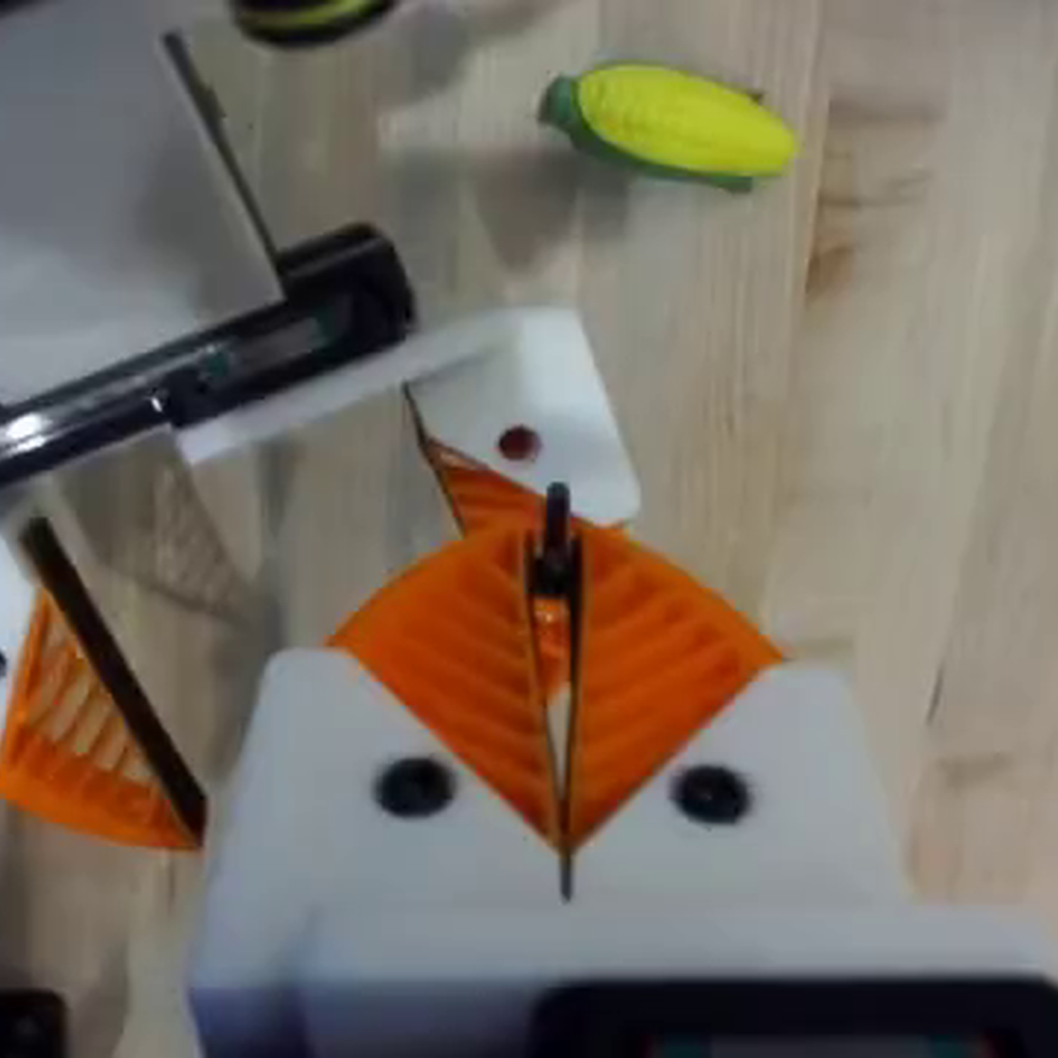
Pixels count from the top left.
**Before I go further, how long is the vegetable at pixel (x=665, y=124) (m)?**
Approximately 0.092 m.

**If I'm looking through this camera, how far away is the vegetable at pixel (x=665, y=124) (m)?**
Approximately 0.362 m.

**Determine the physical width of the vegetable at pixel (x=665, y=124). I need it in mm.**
Approximately 35 mm.

